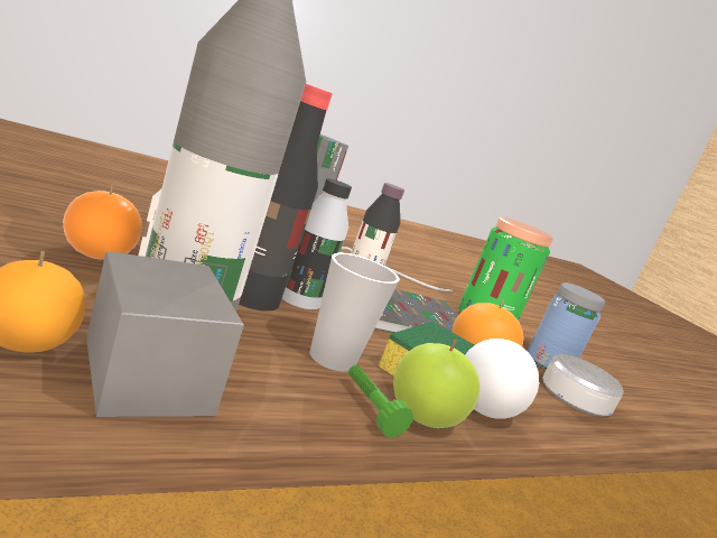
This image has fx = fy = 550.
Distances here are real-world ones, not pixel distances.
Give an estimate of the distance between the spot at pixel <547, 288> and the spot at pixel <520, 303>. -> About 47.5cm.
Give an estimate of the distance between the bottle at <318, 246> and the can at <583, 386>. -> About 33.0cm.
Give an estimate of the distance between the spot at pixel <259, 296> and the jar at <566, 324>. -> About 38.0cm.
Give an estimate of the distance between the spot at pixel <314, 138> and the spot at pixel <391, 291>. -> About 17.3cm.
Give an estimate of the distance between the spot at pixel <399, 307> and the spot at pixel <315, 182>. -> About 22.0cm.
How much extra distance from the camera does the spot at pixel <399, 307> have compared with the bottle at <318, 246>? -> About 9.7cm.
